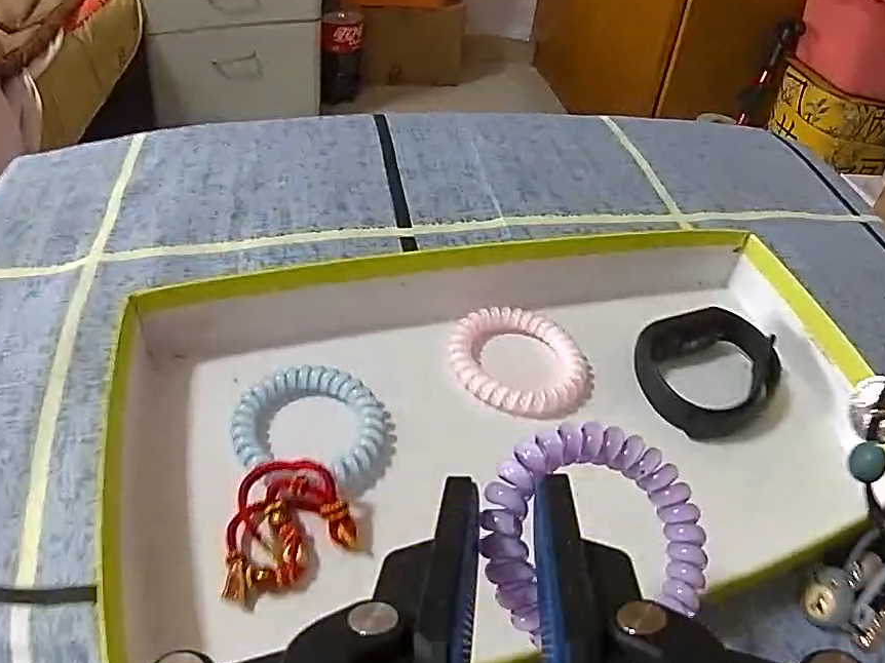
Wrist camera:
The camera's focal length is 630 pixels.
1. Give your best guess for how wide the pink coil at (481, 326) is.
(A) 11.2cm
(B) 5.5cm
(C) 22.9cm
B
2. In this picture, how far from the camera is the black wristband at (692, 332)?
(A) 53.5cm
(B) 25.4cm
B
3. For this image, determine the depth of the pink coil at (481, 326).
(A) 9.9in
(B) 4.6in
A
